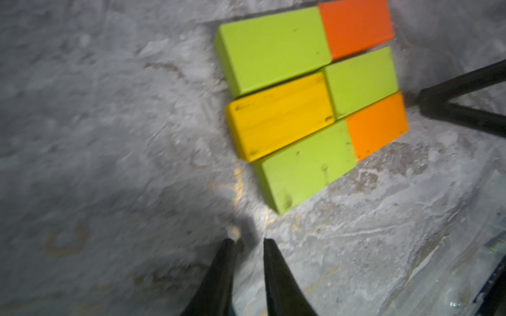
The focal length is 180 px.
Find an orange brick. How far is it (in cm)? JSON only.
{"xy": [378, 123], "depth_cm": 11.7}
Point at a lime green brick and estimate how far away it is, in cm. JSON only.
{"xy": [269, 48], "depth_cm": 9.1}
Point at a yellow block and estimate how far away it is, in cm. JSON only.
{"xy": [273, 117], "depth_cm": 9.2}
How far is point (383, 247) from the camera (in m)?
0.14
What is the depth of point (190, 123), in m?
0.09
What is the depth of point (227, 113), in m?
0.09
